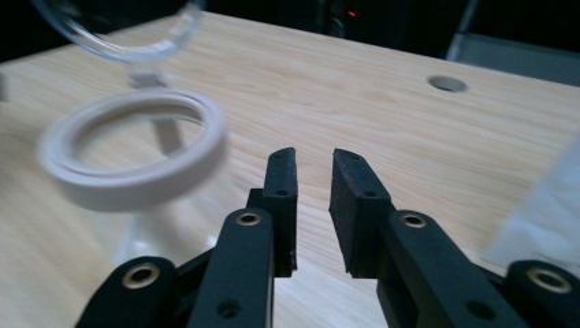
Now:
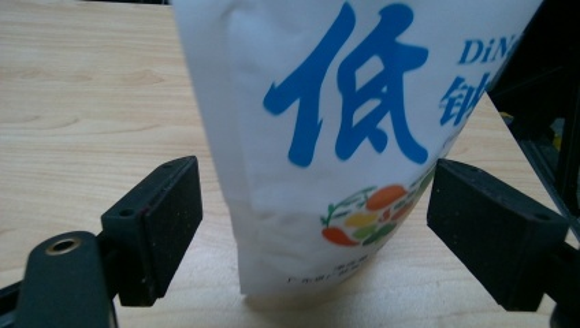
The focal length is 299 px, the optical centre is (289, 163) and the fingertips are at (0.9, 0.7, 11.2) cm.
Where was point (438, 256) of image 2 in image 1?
out of view
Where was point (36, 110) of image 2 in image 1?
[309, 99]
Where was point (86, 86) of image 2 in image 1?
[340, 93]
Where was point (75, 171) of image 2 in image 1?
[342, 143]
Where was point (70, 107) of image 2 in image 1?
[330, 102]
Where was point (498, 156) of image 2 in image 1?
out of view
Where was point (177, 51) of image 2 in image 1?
[403, 83]
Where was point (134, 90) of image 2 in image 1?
[374, 103]
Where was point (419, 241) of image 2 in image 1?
out of view
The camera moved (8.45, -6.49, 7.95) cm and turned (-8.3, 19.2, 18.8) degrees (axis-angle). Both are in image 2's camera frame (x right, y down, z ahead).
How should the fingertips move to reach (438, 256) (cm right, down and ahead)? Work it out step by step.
Same point in image 1: out of view, so can't triangulate
Depth by eye: about 16.2 cm
Right of the camera = (x - centre x) * depth / focal length = (438 - 289) * 16.2 / 299 = 8.1 cm
Down from the camera = (y - centre y) * depth / focal length = (256 - 163) * 16.2 / 299 = 5.0 cm
From the fingertips = (right, down, depth) - fingertips = (8.1, 5.0, 16.2) - (0.9, 0.7, 11.2) = (7.2, 4.3, 5.0) cm
Between the fingers? no
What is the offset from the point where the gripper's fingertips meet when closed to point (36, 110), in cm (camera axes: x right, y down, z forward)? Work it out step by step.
Same point in image 1: (309, 99)
Lens distortion: small
Without the rotation = (309, 99) rotated by (8.3, -19.2, -18.8) degrees = (175, 62)
Disparity in x = 175 - 36 = 139 px
Pixels from centre = 175 - 289 = -114 px
Depth = (focal length * move right - pixels from centre * move ahead) / disparity = (299 * 8.45 - (-114) * 7.95) / 139 = (2526.55 - (-906.3)) / 139 = 3432.85 / 139 = 24.7 cm
Right of the camera: about -21.2 cm
Down from the camera: about -4.5 cm
From the fingertips = (right, down, depth) - fingertips = (-21.2, -4.5, 24.7) - (0.9, 0.7, 11.2) = (-22.1, -5.2, 13.5) cm
Between the fingers? no
